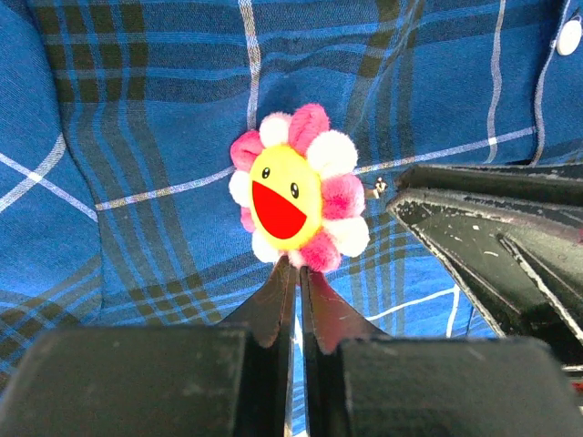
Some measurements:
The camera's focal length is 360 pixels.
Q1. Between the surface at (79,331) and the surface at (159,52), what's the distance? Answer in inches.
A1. 4.1 in

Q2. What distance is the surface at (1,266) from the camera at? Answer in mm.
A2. 135 mm

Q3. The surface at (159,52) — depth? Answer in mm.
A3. 112 mm

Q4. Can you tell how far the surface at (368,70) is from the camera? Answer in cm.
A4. 12.1 cm

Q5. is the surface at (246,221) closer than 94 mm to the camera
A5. No

